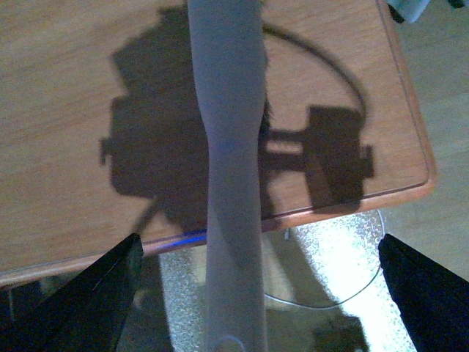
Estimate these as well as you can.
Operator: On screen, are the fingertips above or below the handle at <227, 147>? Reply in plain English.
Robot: The fingertips appear below the handle at <227, 147> in the picture.
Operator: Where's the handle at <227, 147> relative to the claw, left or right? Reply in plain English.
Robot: The lateral correction needed for the handle at <227, 147> is to the left.
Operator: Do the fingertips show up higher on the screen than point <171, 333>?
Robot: Yes.
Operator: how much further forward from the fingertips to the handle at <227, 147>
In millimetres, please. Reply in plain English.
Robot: The forward distance from the fingertips along the gripper's pointing direction to the handle at <227, 147> is 54mm.
